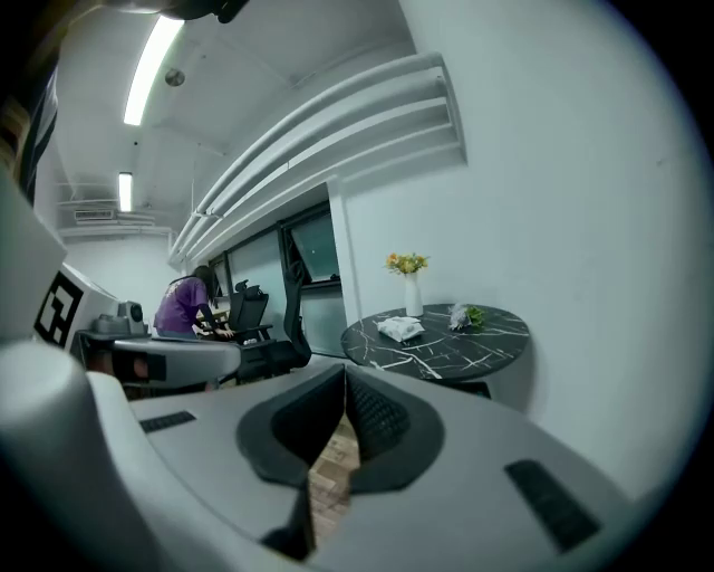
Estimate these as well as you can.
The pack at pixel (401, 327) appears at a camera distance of 614mm.
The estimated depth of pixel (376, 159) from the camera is 1120mm.
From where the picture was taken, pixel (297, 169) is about 1335mm away.
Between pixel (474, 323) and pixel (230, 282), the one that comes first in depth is pixel (474, 323).
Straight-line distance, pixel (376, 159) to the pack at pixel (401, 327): 1247mm.
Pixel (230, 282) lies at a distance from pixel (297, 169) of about 2516mm.
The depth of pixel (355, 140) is 1078mm.
